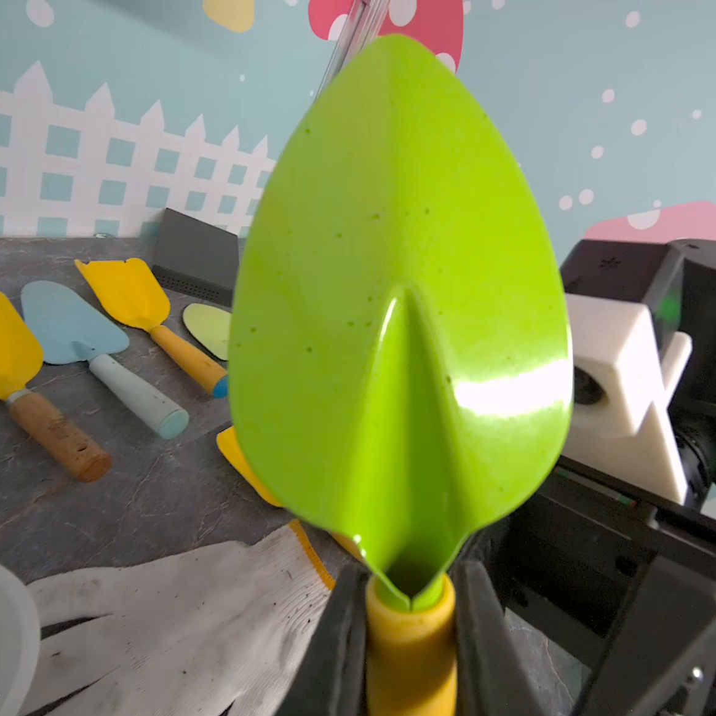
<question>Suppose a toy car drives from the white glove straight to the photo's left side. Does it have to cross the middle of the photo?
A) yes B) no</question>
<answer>B)</answer>
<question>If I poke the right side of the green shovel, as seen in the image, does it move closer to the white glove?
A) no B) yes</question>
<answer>B)</answer>
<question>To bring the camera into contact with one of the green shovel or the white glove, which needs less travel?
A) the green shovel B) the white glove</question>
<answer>A)</answer>
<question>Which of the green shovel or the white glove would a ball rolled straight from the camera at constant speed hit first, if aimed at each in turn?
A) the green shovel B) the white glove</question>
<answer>A)</answer>
